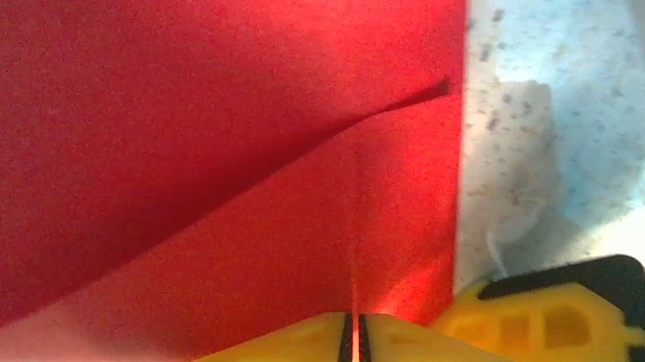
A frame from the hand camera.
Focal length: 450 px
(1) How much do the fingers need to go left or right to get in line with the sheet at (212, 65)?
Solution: left 2.0 centimeters
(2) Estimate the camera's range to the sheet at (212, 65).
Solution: about 6.2 centimeters
